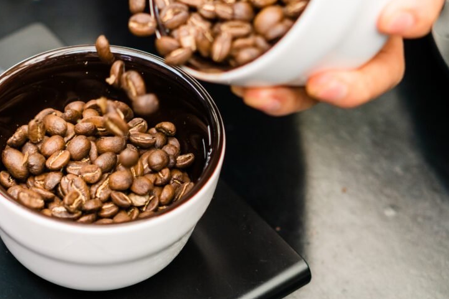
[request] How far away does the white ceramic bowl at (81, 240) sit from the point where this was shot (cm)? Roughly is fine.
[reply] Looks like 46 cm.
